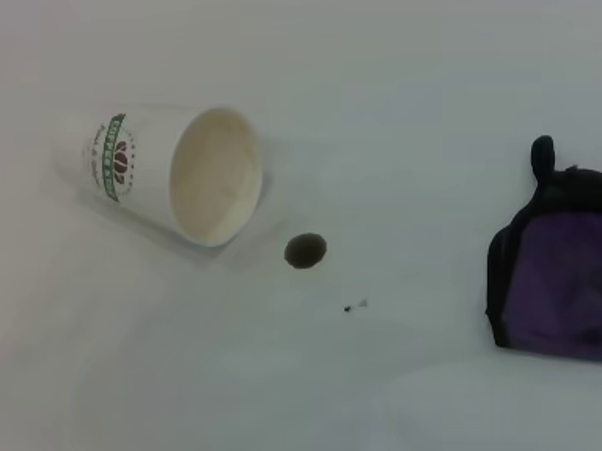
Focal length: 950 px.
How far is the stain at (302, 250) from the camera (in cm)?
62.6
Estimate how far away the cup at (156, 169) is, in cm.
61.2
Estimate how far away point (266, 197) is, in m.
0.662
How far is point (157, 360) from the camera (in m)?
0.594
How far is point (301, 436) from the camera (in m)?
0.554
